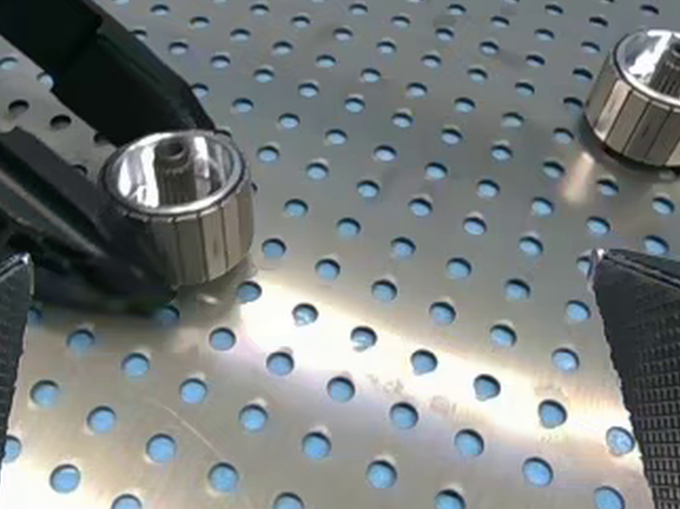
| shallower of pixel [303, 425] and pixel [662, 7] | pixel [303, 425] |
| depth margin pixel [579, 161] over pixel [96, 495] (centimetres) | 8 |
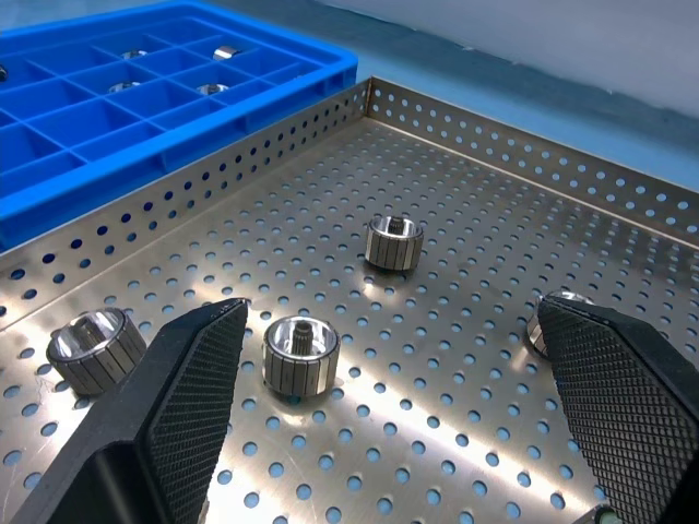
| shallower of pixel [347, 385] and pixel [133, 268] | pixel [347, 385] |
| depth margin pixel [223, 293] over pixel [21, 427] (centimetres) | 7 |
